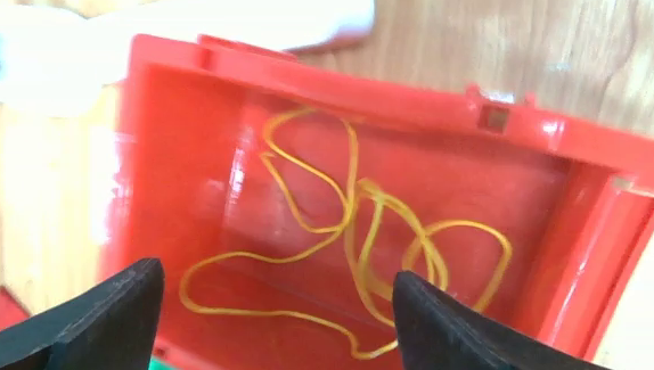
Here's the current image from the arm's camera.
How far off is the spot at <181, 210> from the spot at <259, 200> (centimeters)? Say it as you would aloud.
Four centimetres
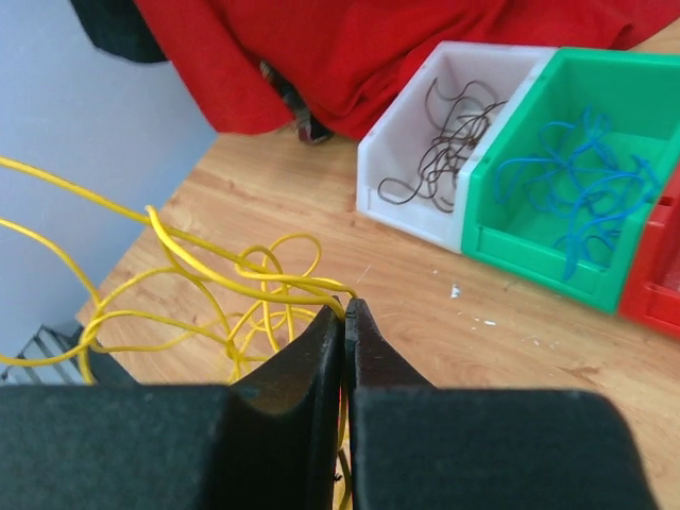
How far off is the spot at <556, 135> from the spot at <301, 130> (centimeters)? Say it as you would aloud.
Twenty-nine centimetres
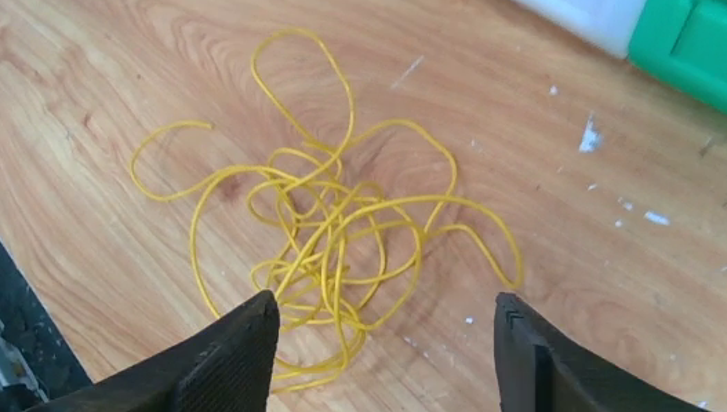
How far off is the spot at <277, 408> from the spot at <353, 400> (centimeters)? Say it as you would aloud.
Four centimetres
